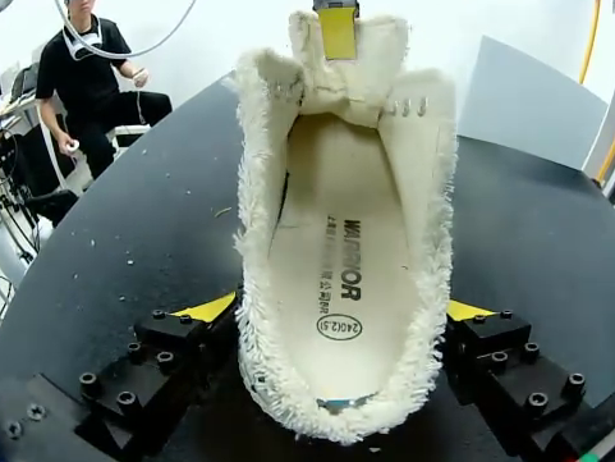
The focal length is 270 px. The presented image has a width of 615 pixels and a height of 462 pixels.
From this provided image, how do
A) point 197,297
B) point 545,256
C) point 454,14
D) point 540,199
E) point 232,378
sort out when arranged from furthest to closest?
point 454,14, point 540,199, point 545,256, point 197,297, point 232,378

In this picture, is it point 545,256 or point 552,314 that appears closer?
point 552,314

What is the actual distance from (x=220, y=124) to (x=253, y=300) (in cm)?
25.2

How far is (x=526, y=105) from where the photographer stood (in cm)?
24.2

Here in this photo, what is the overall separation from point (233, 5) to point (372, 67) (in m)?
1.536

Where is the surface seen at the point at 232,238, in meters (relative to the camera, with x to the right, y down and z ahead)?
(-0.046, 0.005, 0.159)

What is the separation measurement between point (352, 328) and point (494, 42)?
13.25 inches

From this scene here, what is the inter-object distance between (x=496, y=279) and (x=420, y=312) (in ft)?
0.339

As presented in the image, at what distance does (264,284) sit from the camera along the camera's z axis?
3.39 inches

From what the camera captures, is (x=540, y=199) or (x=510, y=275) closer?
(x=510, y=275)

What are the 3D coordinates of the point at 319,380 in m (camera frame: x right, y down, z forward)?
(0.003, 0.050, 0.081)

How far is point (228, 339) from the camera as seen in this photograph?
92 millimetres

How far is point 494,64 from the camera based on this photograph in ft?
0.718

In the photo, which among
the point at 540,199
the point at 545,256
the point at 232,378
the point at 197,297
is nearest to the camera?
the point at 232,378

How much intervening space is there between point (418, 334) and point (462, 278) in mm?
90

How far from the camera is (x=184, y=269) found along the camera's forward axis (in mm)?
141

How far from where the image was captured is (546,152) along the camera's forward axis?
28.1 centimetres

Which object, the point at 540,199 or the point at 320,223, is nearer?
the point at 320,223

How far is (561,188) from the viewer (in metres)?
0.228

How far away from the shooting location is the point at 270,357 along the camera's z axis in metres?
0.073

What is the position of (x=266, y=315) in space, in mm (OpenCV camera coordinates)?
(-13, 26, 81)

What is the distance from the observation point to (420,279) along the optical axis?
8.6 cm

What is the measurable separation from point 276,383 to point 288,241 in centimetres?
7.1
